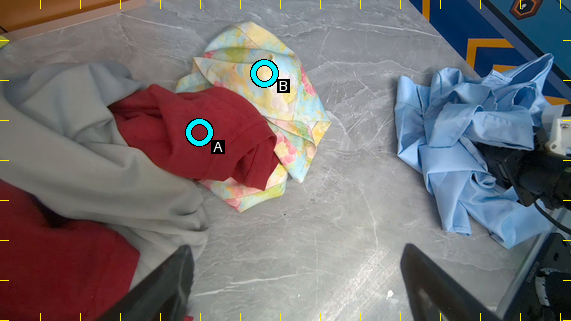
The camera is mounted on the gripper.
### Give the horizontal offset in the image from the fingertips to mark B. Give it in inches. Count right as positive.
-1.5

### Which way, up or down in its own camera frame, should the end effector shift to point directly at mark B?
up

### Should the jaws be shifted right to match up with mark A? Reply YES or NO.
NO.

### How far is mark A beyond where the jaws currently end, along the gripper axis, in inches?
5.0

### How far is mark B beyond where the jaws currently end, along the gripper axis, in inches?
7.6

